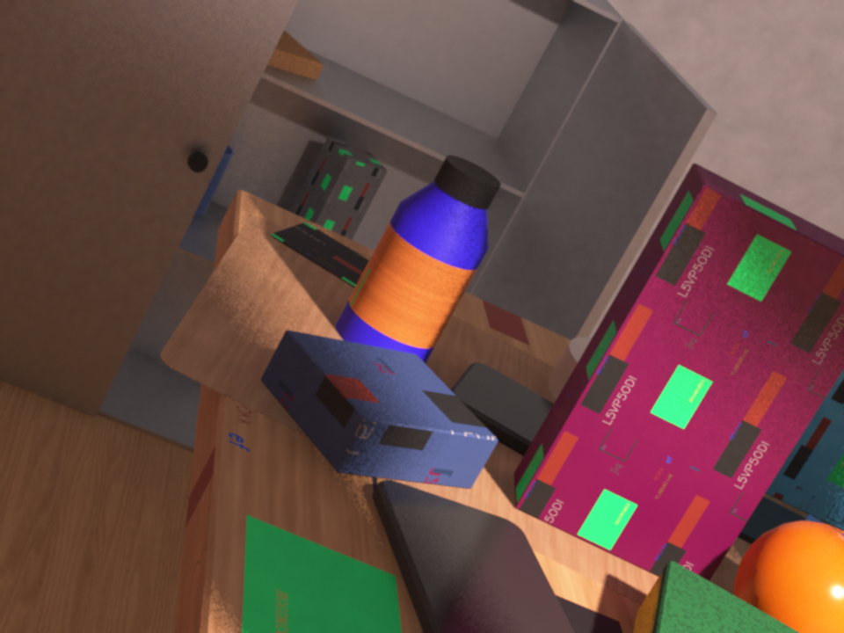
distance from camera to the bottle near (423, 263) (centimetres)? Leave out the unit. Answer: 86.4
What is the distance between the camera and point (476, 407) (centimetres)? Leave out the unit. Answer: 86.9
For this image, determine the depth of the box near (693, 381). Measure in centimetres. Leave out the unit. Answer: 78.1
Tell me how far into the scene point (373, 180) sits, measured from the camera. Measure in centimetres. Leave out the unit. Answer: 258.0
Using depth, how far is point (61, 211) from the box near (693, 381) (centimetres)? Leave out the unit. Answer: 175.9
